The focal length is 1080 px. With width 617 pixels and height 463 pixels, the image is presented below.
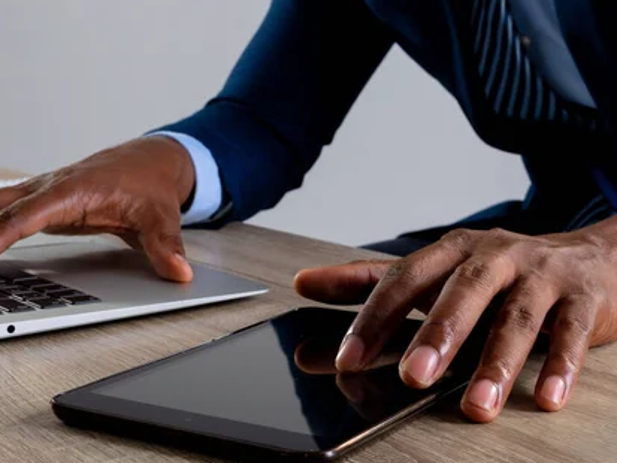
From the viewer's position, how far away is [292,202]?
371cm

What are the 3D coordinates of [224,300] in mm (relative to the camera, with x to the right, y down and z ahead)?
(-61, 51, 788)

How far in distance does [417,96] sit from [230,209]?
8.54 feet

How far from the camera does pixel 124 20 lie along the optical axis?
3313mm

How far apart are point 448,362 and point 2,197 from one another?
0.47 meters

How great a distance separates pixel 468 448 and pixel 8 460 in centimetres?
22

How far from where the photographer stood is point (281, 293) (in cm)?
83

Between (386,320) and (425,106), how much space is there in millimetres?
3107

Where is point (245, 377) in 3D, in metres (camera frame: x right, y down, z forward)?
(-0.03, 0.08, 0.58)

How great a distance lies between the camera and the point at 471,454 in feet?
1.68

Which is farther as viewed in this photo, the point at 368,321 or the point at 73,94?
the point at 73,94

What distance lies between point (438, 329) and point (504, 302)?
7 cm

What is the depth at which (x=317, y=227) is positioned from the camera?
3753mm

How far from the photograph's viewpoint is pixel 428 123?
12.1ft

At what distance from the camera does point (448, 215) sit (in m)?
3.80

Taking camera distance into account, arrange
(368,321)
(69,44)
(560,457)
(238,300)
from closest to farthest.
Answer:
1. (560,457)
2. (368,321)
3. (238,300)
4. (69,44)

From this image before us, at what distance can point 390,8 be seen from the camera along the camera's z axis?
1256 mm

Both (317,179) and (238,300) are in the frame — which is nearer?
(238,300)

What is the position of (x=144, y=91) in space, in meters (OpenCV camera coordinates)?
(-0.52, -0.44, 3.39)

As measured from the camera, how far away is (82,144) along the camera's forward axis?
336 centimetres

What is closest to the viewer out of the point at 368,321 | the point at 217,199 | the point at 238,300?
the point at 368,321

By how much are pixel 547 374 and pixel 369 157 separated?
3122 mm
